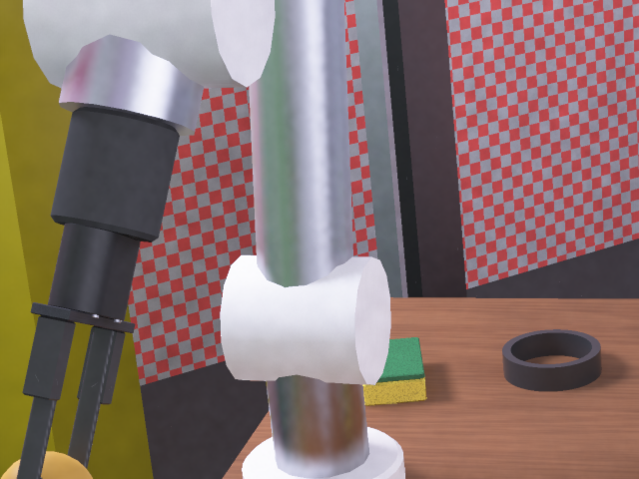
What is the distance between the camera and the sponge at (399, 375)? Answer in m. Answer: 1.55 m
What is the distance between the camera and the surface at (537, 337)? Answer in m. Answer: 1.62 m
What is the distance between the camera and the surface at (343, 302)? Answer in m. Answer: 1.29 m
